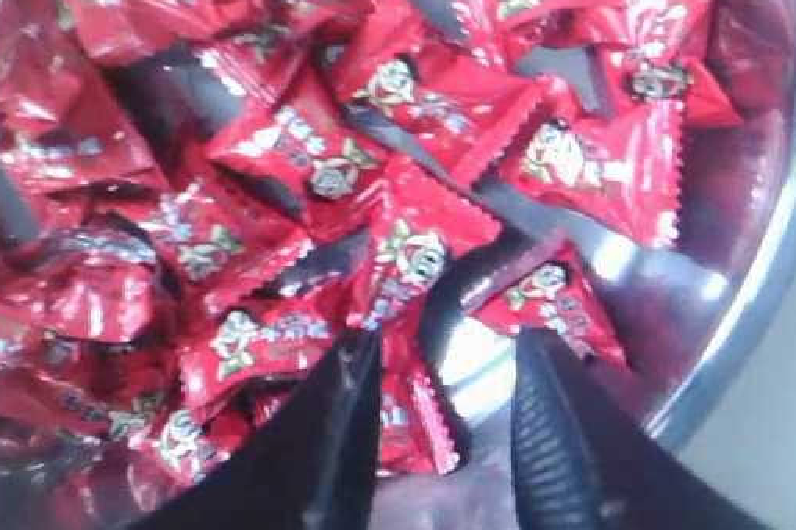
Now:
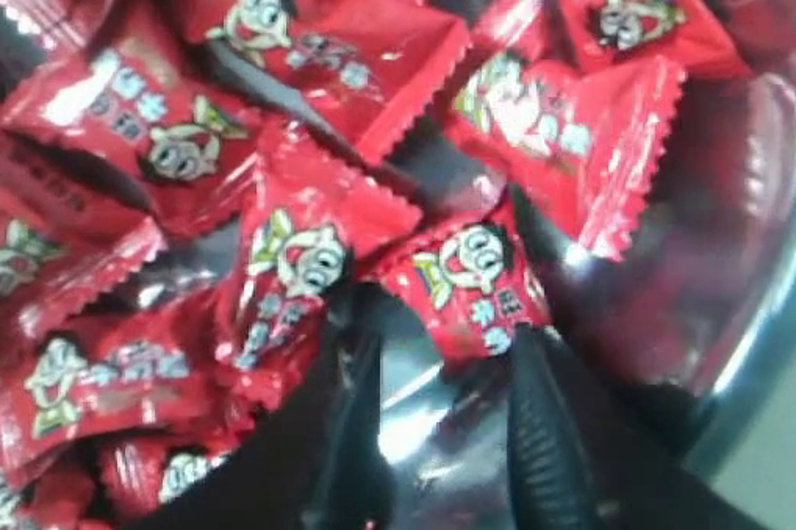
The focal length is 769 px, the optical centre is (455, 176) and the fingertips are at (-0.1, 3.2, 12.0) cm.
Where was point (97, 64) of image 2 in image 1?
[279, 116]
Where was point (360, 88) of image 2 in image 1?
[458, 132]
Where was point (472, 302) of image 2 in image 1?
[540, 305]
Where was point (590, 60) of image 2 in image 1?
[624, 110]
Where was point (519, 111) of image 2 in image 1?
[570, 160]
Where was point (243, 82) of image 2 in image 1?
[374, 131]
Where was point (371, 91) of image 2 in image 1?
[466, 134]
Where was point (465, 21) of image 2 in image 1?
[535, 84]
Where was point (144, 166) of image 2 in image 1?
[306, 186]
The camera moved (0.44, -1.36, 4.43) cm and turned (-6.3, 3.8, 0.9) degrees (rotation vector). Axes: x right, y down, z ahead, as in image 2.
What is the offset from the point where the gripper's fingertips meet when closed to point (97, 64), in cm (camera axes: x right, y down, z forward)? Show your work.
In image 1: (279, 116)
Lens distortion: small
Without the rotation = (279, 116) rotated by (6.3, -3.8, -0.9) degrees = (220, 31)
Parallax in x = 220 - 97 = 123 px
Pixels from centre = 220 - 455 = -235 px
Depth = (focal length * move right - pixels from centre * move ahead) / parallax = (769 * 0.44 - (-235) * 4.43) / 123 = (338.36 - (-1041.05)) / 123 = 1379.41 / 123 = 11.2 cm
Right of the camera = (x - centre x) * depth / focal length = (97 - 455) * 11.2 / 769 = -5.2 cm
Down from the camera = (y - centre y) * depth / focal length = (64 - 176) * 11.2 / 769 = -1.6 cm
Offset = (right, down, depth) - fingertips = (-5.2, -1.6, 11.2) - (-0.1, 3.2, 12.0) = (-5.1, -4.8, -0.8) cm
Is that point where the fingertips would close? no
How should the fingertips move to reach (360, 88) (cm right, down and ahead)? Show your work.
In image 1: (458, 132)
Lens distortion: small
Without the rotation = (458, 132) rotated by (6.3, -3.8, -0.9) degrees = (405, 46)
Parallax in x = 405 - 360 = 45 px
Pixels from centre = 405 - 455 = -50 px
Depth = (focal length * move right - pixels from centre * move ahead) / parallax = (769 * 0.44 - (-50) * 4.43) / 45 = (338.36 - (-221.5)) / 45 = 559.86 / 45 = 12.4 cm
Right of the camera = (x - centre x) * depth / focal length = (360 - 455) * 12.4 / 769 = -1.5 cm
Down from the camera = (y - centre y) * depth / focal length = (88 - 176) * 12.4 / 769 = -1.4 cm
Offset = (right, down, depth) - fingertips = (-1.5, -1.4, 12.4) - (-0.1, 3.2, 12.0) = (-1.4, -4.6, 0.4) cm
Is that point where the fingertips would close? no
